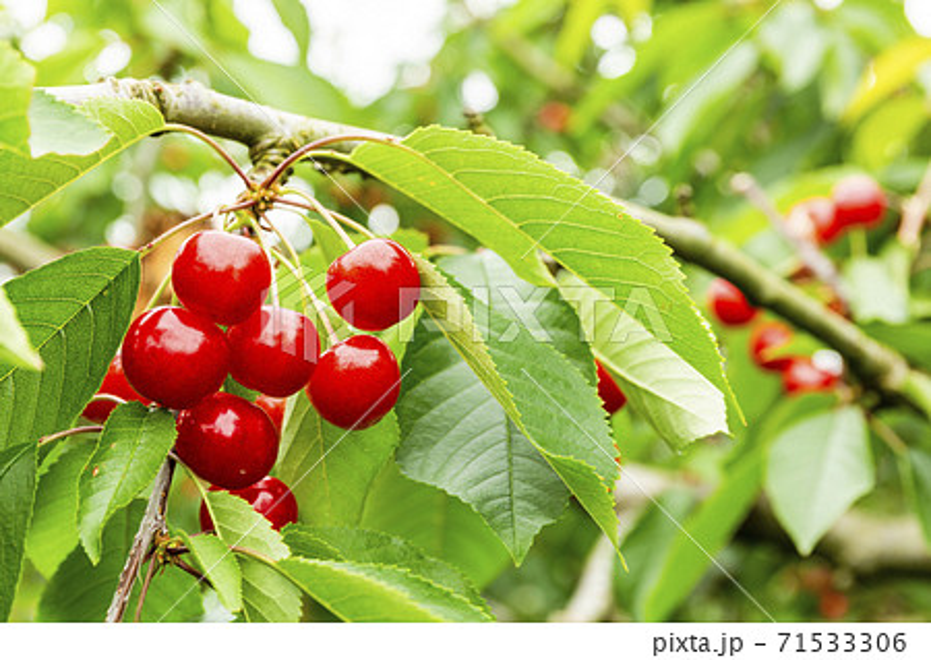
- narrower than 5 cm, the red cherry located at [174, 356]?
A: Yes
B: No
- A
- For a two-finger grasp, how wide is the cluster of cherries located at [259, 361]?
A: 3.9 cm
B: 7.2 cm
C: 2.1 cm
D: 1.2 cm
- B
- Can you tell how far the cluster of cherries located at [259, 361] is from the camera?
A: 57.2 cm
B: 27.0 cm
- B
- What's the range from the camera to the green leaf located at [551, 226]?
A: 60.1 cm
B: 28.0 cm
C: 129.3 cm
D: 278.1 cm
- B
- Distance, the green foliage located at [123, 466] to the red cherry located at [174, 356]? Give it in centimeters.
- 2.4 cm
- How far is the twig located at [143, 541] from me, looking through this camera?
A: 49.3 cm
B: 26.3 cm
- B
